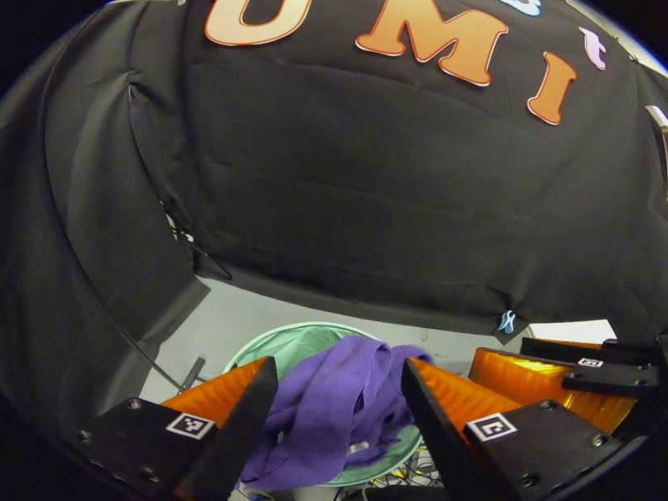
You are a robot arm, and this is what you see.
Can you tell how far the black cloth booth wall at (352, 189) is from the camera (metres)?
0.699 metres

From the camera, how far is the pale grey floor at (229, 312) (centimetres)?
100.0 centimetres

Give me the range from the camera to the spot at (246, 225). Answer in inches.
33.0 inches

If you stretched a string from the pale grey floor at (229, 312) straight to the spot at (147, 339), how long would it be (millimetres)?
392 millimetres

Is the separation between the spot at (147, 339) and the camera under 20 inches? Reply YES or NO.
NO

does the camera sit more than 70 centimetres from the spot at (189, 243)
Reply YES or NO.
YES

